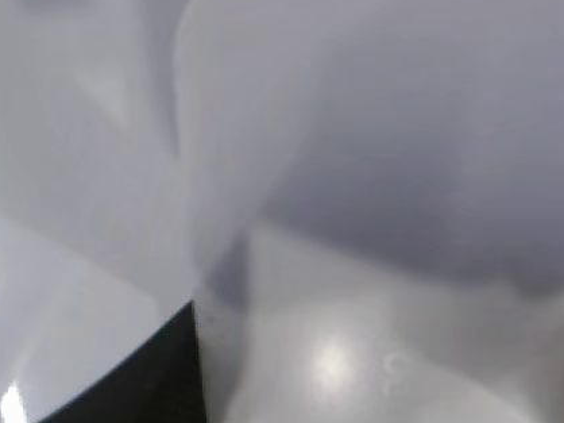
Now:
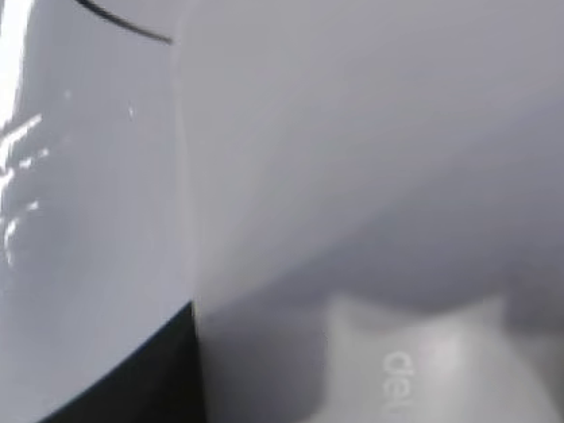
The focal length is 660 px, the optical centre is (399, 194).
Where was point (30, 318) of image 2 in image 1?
out of view
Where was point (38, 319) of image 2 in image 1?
out of view
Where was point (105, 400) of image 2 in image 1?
on the gripper
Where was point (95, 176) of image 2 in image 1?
out of view
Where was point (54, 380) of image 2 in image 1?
out of view
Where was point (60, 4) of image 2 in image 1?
out of view
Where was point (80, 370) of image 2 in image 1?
out of view
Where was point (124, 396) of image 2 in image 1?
on the gripper
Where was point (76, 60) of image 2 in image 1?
out of view
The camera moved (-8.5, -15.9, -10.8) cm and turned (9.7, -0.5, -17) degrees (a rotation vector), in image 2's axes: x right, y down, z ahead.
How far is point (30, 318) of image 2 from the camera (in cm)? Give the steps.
Same point in image 1: out of view, so can't triangulate
Estimated depth ≈ 22.4 cm
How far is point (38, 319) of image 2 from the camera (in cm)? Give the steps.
Same point in image 1: out of view, so can't triangulate
Estimated depth ≈ 22.4 cm
